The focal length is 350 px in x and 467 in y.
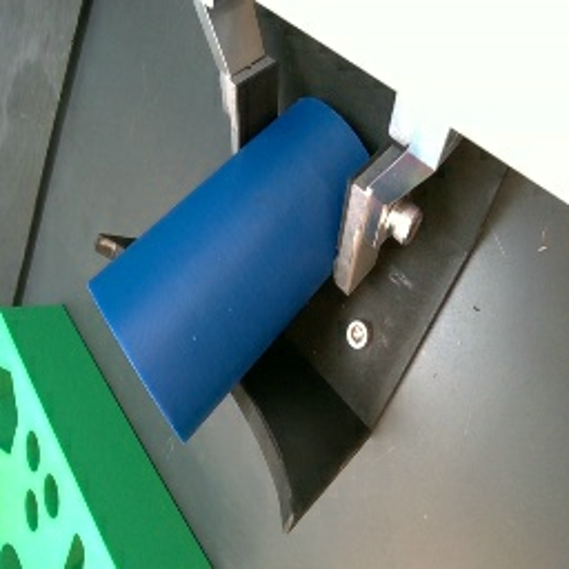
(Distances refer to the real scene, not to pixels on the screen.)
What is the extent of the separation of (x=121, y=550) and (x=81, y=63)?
0.948ft

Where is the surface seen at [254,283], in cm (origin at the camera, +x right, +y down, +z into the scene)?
(-0.8, -0.1, 11.9)

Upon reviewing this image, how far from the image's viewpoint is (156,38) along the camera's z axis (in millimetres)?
245

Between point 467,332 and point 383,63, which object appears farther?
point 467,332

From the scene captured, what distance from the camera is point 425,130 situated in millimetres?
100

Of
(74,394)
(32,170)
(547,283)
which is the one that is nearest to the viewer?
(547,283)

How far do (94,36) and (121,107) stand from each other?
65 millimetres

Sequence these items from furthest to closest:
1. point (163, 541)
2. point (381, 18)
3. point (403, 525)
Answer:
point (163, 541) → point (403, 525) → point (381, 18)

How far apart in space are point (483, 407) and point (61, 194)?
349 millimetres

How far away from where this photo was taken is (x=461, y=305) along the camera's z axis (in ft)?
0.468

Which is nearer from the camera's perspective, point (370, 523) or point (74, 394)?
point (370, 523)

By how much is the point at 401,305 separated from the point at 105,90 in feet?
0.867

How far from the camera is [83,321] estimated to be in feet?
0.975

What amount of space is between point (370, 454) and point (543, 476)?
0.066 meters

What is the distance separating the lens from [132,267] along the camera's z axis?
11.6cm

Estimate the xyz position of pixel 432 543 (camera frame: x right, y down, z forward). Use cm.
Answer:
(6.6, 8.3, 14.8)

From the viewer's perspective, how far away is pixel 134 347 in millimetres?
106

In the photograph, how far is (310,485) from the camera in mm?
110

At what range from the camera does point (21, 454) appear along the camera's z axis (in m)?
0.250

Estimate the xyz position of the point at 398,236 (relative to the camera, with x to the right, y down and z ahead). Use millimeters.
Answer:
(39, -12, 110)

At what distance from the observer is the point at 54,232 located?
32.4cm

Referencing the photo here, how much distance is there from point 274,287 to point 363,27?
0.221 ft
